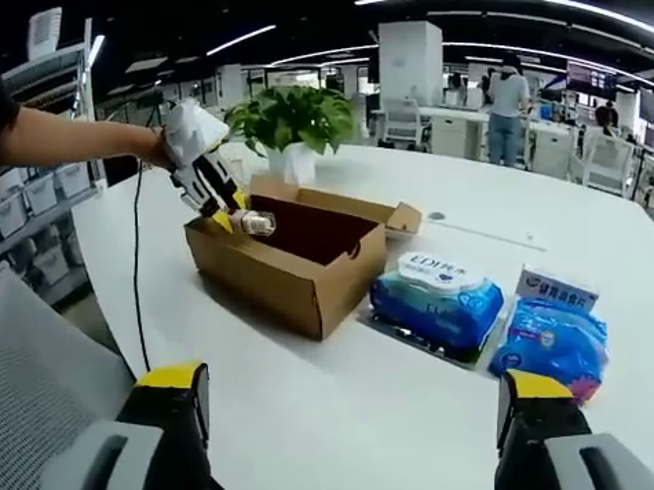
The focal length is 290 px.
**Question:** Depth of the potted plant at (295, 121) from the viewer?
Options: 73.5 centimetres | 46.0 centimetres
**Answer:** 73.5 centimetres

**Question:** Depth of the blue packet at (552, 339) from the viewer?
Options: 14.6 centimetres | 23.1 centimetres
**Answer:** 23.1 centimetres

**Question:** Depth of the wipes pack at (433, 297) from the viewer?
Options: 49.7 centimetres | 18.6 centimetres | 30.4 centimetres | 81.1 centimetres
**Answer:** 30.4 centimetres

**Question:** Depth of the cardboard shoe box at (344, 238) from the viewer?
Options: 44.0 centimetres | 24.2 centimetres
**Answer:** 44.0 centimetres

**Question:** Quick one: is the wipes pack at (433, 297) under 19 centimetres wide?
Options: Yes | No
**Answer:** Yes

